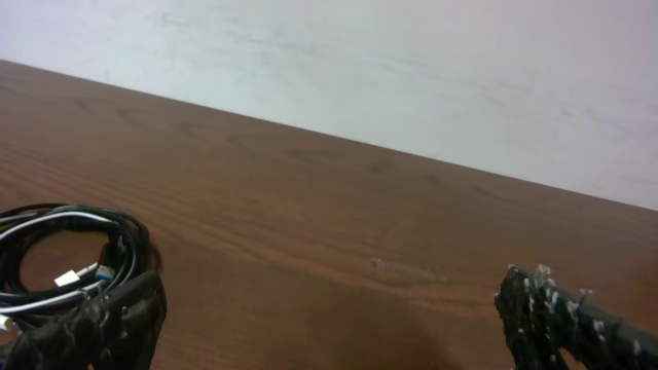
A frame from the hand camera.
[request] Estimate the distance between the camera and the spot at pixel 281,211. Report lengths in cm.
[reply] 40 cm
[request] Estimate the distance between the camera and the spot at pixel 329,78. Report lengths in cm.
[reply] 57 cm
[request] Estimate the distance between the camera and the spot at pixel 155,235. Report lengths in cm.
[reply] 34 cm
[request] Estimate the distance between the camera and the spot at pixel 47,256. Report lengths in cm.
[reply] 29 cm
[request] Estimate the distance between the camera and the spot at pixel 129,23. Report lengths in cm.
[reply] 60 cm
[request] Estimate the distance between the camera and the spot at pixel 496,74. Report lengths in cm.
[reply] 52 cm
